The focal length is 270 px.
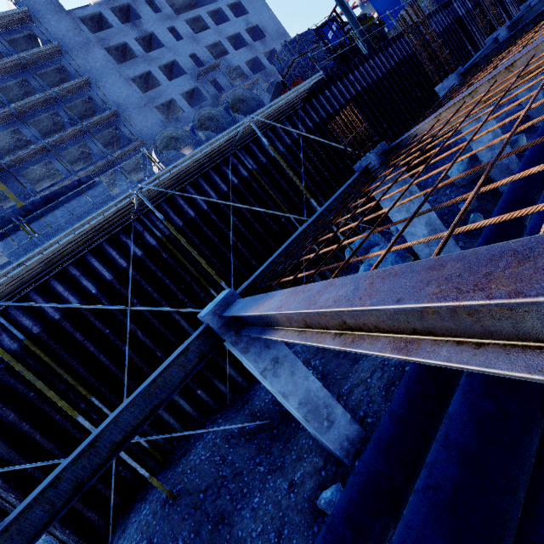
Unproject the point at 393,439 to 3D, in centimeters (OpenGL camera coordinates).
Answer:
(164, -225, -366)

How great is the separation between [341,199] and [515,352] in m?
4.87

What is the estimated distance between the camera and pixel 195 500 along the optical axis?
18.9ft

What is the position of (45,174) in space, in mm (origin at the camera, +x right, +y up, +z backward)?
(-22577, 9700, -27109)

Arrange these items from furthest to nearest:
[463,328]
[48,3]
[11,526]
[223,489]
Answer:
[48,3], [223,489], [11,526], [463,328]

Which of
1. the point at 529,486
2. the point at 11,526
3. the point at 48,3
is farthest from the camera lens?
the point at 48,3

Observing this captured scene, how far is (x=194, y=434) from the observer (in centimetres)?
739

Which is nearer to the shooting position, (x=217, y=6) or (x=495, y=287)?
(x=495, y=287)

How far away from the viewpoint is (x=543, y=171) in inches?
257

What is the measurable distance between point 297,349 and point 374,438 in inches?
176

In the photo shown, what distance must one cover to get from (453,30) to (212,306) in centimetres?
2473

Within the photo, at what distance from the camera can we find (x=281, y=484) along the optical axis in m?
5.39

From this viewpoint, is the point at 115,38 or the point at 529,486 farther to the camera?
the point at 115,38

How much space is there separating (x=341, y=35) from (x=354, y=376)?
22004 mm

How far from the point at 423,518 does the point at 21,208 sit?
13.8 metres

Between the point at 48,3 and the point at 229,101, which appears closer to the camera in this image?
the point at 229,101

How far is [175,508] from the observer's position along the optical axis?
5.73m

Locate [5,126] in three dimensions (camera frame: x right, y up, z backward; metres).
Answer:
(-25.98, 14.21, -26.52)

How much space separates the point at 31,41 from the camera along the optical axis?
2998 centimetres

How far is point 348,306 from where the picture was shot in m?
1.47

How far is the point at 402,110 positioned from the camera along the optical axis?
46.3 feet

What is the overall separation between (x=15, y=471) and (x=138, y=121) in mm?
35398

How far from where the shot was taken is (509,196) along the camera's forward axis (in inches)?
246
